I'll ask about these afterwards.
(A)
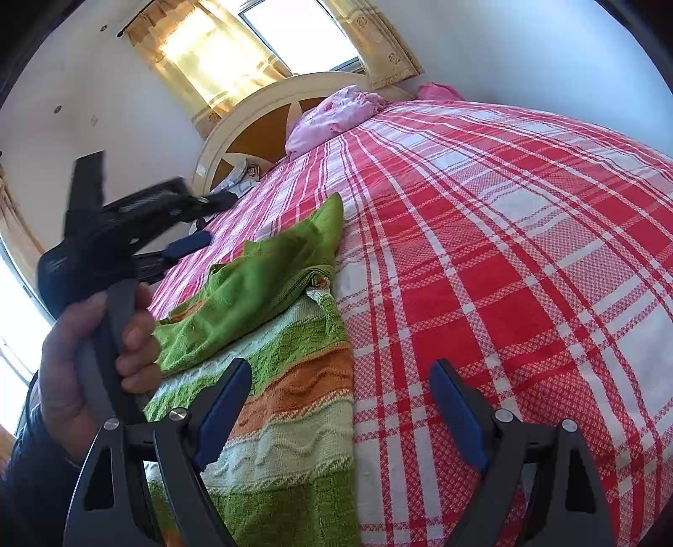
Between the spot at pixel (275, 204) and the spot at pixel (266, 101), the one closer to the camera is the spot at pixel (275, 204).
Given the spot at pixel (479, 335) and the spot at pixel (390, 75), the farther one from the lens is the spot at pixel (390, 75).
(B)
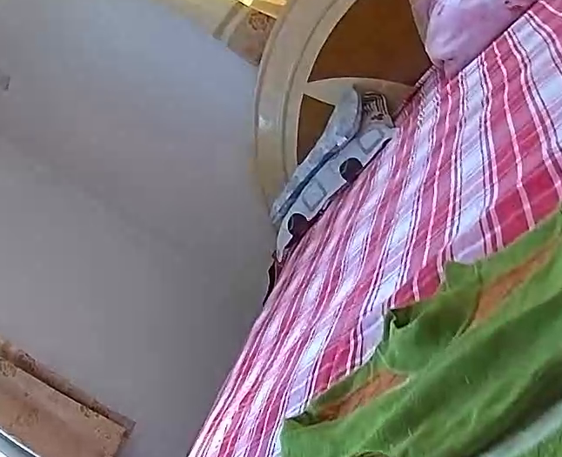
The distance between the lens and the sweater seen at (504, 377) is 321 millimeters.
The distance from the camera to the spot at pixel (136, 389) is 2022 millimeters.
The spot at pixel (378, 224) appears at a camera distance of 1031 millimeters.
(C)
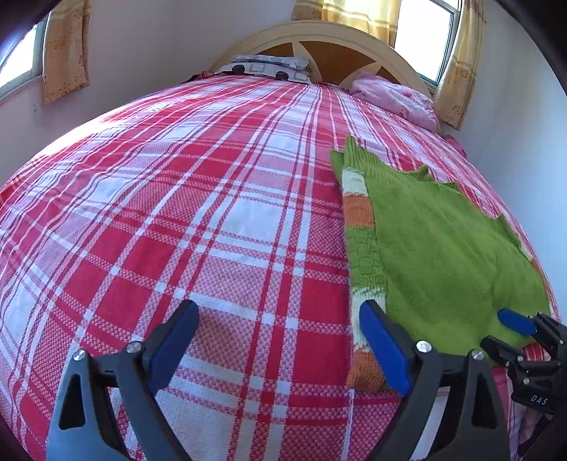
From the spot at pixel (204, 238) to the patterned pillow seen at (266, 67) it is 1382 millimeters.
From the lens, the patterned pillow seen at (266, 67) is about 1024 millimeters away.
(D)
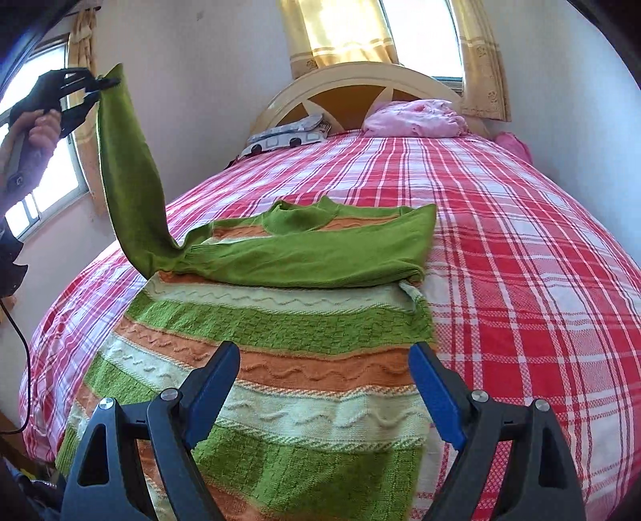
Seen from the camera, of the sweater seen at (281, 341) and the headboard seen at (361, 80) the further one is the headboard.
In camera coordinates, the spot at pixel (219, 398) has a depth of 81 millimeters.
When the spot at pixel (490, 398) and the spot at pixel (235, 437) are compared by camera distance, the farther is the spot at pixel (235, 437).
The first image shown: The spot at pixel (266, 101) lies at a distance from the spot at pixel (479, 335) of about 1837 millimeters.
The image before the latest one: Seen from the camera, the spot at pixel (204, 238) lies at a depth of 153 millimeters.
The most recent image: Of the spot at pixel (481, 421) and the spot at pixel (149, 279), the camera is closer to the spot at pixel (481, 421).
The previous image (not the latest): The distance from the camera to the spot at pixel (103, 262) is 120 millimeters.
